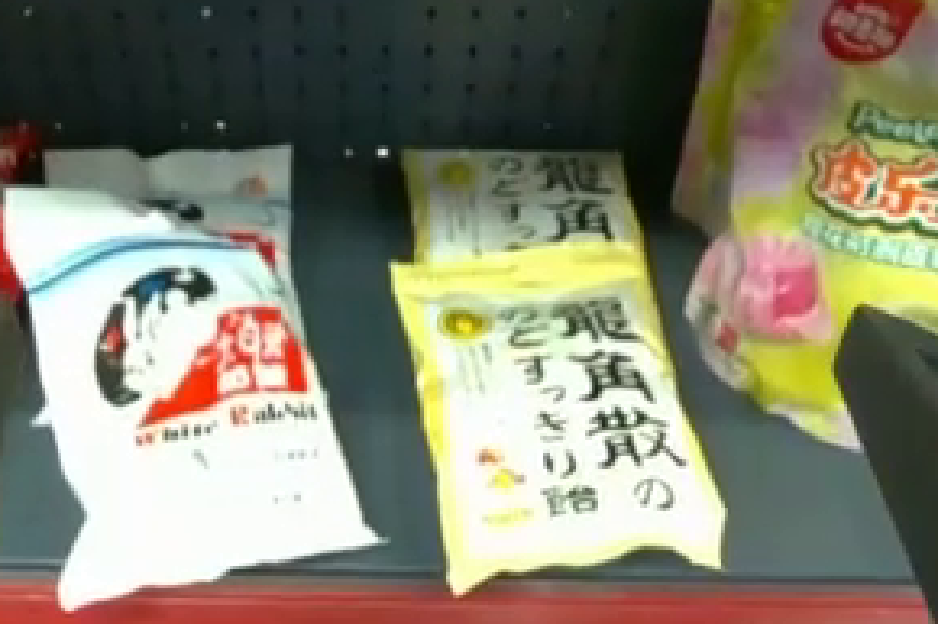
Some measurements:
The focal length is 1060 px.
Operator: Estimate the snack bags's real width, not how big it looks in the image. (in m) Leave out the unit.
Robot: 0.115
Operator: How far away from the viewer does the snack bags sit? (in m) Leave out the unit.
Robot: 0.447
